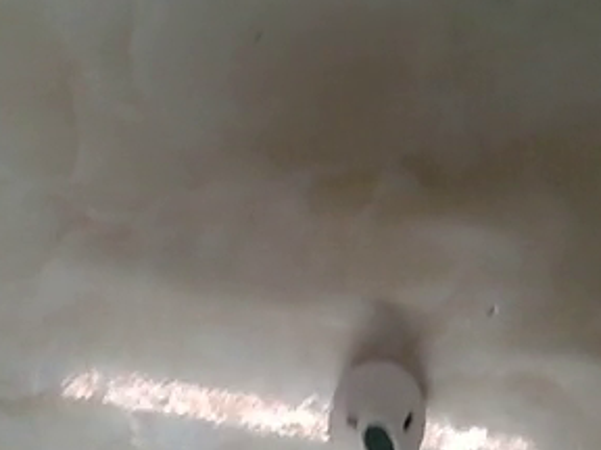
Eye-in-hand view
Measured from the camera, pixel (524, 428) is 11.9cm away.
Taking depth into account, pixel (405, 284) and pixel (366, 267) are 0.6cm apart.
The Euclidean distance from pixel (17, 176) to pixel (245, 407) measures 4.9cm.
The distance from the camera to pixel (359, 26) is 10.7cm.
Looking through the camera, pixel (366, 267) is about 11.7cm away.
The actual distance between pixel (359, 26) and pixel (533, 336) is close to 4.9cm.
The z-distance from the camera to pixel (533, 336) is 11.5cm.
